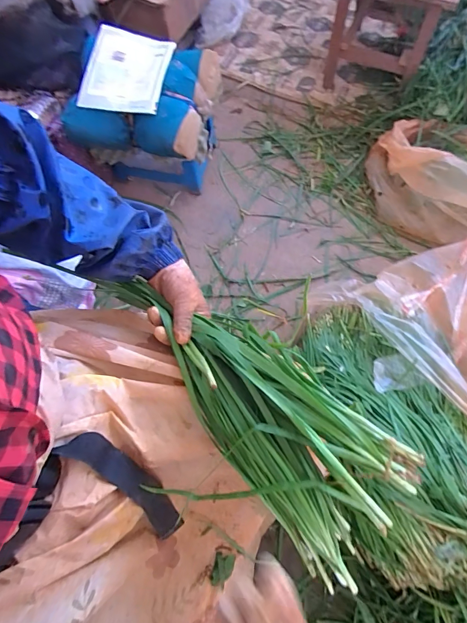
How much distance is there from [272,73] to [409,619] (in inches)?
61.93

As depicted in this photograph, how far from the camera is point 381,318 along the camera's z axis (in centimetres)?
76.1

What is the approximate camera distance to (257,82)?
1243 millimetres

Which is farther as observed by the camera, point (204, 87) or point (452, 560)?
point (204, 87)

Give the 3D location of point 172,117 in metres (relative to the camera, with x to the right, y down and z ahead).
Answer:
(-0.142, -0.483, 0.879)

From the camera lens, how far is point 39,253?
0.400 meters

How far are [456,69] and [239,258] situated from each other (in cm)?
90.2

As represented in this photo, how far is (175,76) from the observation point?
895 millimetres

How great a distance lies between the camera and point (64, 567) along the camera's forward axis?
33.2 cm

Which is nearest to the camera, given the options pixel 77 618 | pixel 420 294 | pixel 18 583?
pixel 18 583

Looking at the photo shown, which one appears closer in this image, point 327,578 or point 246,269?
point 327,578

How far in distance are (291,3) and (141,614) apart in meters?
1.931

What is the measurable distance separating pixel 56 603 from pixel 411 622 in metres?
0.606

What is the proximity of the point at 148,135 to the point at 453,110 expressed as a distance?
939 mm

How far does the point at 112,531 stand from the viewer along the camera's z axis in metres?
0.369

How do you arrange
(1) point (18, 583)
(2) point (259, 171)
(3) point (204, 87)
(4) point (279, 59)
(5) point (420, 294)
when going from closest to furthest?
(1) point (18, 583) → (5) point (420, 294) → (3) point (204, 87) → (2) point (259, 171) → (4) point (279, 59)

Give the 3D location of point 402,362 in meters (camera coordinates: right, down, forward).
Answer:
(0.392, 0.117, 0.742)

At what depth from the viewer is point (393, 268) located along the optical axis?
2.917ft

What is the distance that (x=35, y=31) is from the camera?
0.832 m

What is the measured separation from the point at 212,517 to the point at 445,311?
2.261 ft

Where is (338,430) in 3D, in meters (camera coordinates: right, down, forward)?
(0.111, 0.123, 0.343)

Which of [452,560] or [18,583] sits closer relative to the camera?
[18,583]

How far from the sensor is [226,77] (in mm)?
1262
